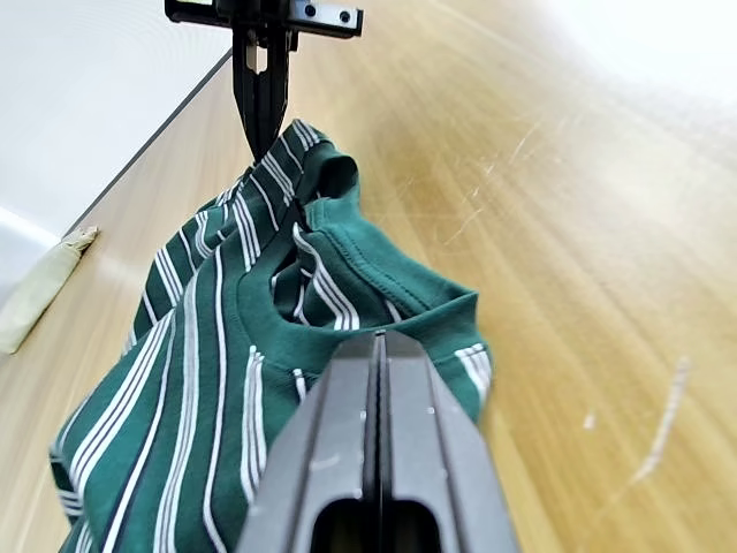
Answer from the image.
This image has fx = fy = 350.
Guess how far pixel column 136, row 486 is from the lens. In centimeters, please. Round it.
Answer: ~13 centimeters
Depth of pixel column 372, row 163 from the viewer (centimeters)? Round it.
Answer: ~22 centimeters
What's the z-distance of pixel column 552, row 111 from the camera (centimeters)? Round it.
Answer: ~16 centimeters
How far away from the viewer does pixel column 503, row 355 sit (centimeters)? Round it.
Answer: ~12 centimeters
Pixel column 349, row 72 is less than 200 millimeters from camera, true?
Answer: no
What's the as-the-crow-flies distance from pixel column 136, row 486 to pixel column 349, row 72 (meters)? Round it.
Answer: ~0.33 meters
